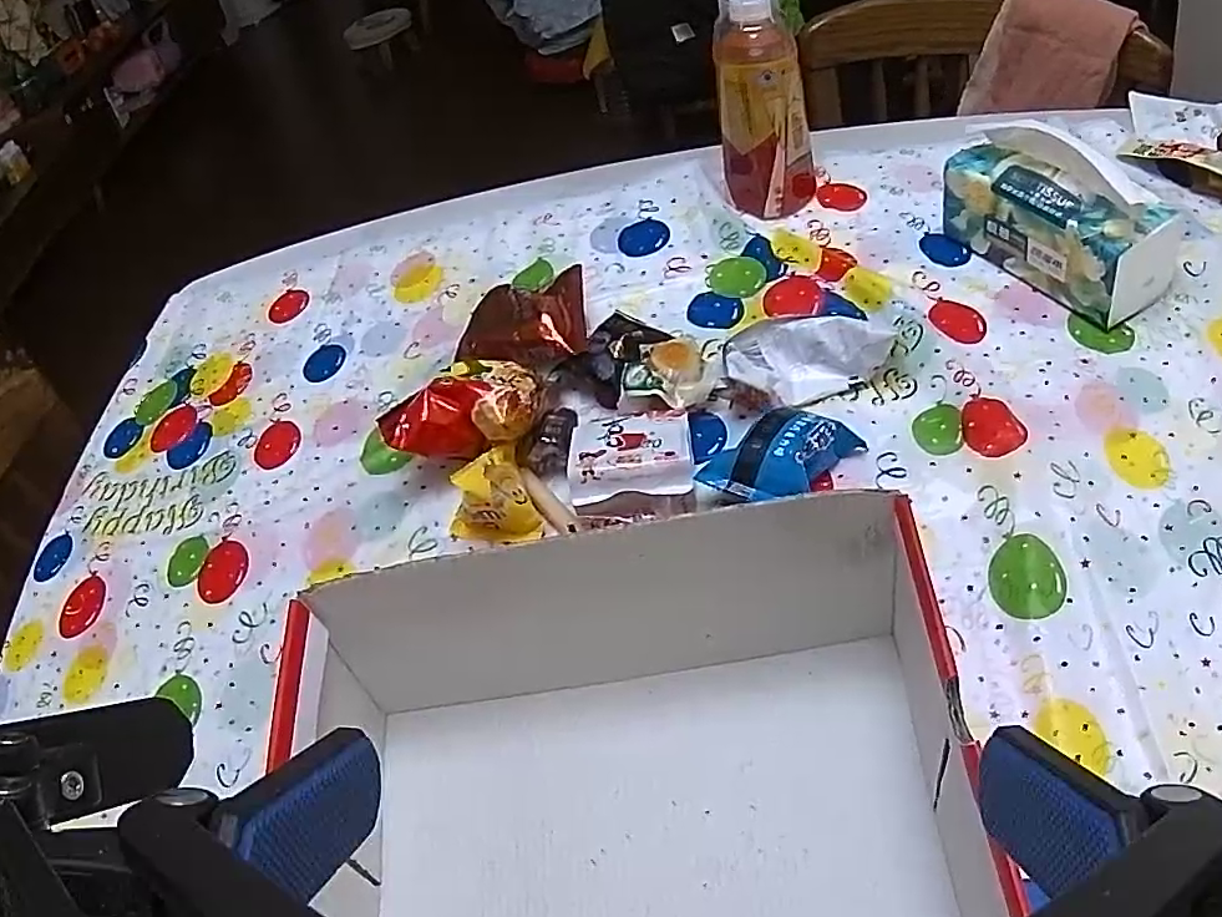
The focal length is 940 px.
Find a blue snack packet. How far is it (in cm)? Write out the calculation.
Pixel: (790, 445)
Opposite edges: (723, 496), (834, 419)
Size in the image = √((834 - 723)² + (496 - 419)²) = 135 px
True size ≈ 7.7 cm
Distance = focal length · true size / size in the image = 940 · 7.7 / 135 = 53.6 cm
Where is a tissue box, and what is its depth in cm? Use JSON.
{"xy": [1033, 198], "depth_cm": 57.3}
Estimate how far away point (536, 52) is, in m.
2.547
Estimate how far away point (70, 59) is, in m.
2.672
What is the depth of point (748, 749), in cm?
43.5
